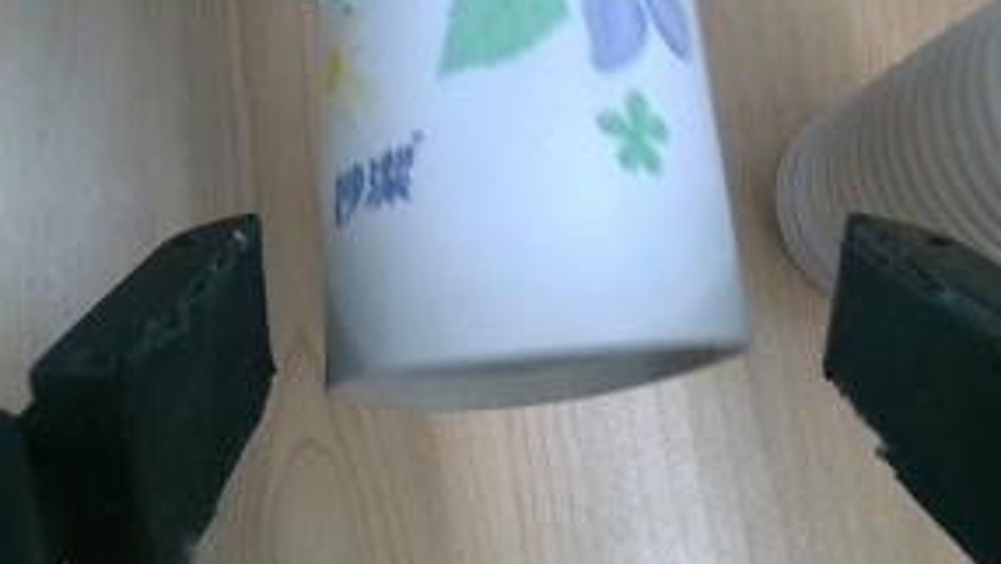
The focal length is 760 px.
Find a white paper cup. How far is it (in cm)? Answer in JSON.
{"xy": [530, 236], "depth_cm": 8.0}
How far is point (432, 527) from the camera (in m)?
0.211
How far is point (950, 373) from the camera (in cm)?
7.4
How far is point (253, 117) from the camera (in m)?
0.233
